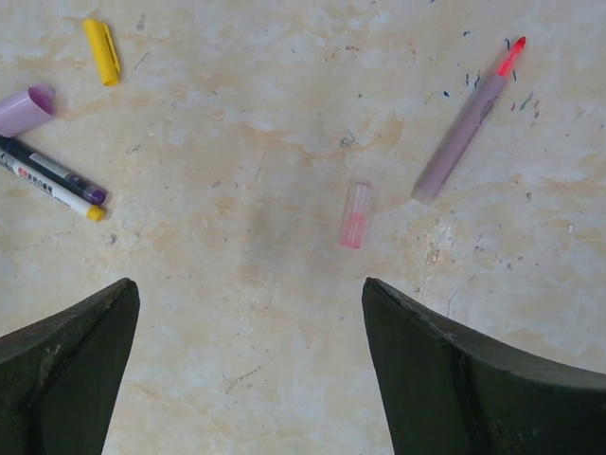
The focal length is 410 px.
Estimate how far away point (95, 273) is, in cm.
28.9
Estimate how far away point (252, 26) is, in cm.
25.5
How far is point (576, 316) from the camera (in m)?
0.24
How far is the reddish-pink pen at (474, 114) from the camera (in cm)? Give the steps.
Real size ≈ 10.5 cm
Edges: (419, 200), (525, 37)
Size in pixels = √((525 - 419)² + (200 - 37)²) = 194 px
Depth = focal length × real size / size in pixels = 410 × 10.5 / 194 = 22.2 cm
